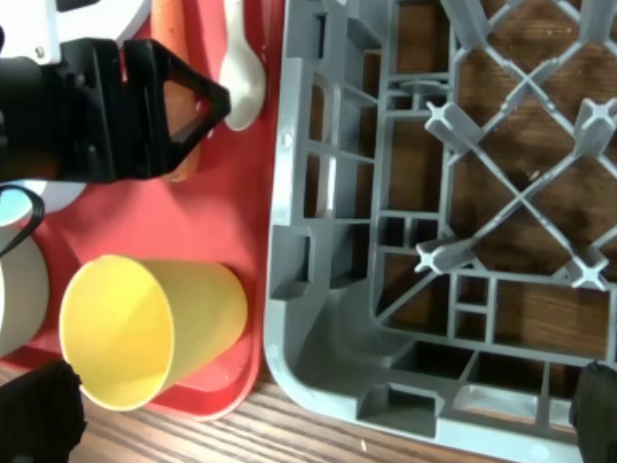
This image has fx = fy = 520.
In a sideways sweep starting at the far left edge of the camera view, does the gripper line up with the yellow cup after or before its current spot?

before

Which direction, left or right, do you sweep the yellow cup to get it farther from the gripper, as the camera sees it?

left

